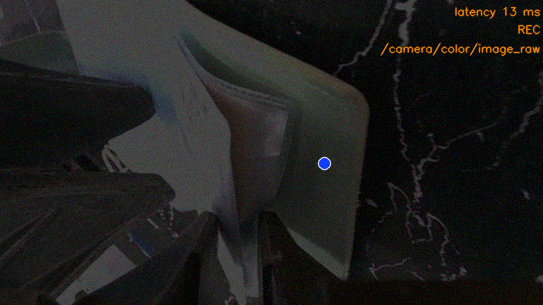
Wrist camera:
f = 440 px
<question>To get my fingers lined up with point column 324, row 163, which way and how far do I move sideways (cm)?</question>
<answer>2.8 cm right.</answer>
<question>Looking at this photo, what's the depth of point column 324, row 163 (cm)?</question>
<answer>13.0 cm.</answer>
